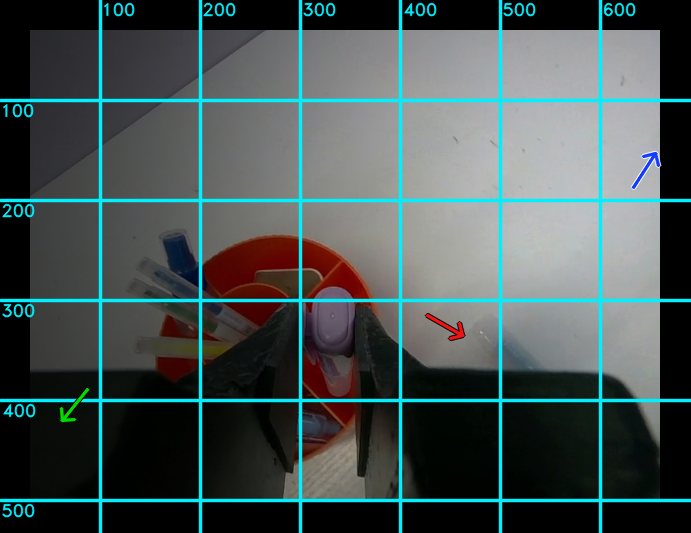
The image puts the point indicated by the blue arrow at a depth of 14 inches.
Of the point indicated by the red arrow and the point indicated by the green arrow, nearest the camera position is the point indicated by the green arrow.
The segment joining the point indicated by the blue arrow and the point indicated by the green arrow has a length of 18 inches.
